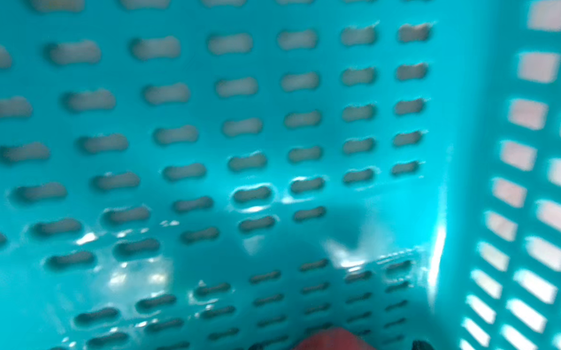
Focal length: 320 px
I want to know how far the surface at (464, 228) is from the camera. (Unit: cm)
9.9 cm
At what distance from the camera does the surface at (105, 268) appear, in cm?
9.5 cm
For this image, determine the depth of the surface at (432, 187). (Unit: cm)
9.9 cm
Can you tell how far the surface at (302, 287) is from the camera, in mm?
108 mm
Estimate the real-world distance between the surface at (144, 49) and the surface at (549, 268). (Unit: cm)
11.0 cm
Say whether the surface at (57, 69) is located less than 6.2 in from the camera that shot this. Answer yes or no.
Yes
